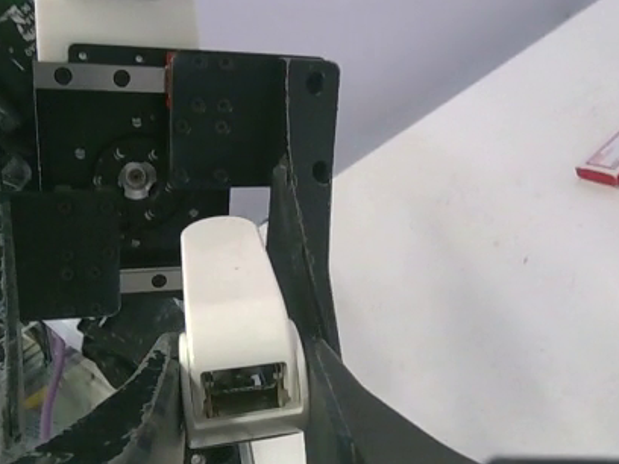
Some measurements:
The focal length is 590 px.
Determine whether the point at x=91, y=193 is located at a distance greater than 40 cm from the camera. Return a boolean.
false

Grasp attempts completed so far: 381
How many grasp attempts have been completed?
381 grasp attempts

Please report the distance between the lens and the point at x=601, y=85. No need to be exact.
roughly 60 cm

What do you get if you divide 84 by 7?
Dividing 84 by 7 gives 12.

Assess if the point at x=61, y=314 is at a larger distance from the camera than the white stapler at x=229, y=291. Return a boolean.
true

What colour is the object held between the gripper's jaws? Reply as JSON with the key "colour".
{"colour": "white"}

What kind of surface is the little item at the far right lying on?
A plain, pale flat surface

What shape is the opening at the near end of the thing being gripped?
The opening is roughly rectangular.

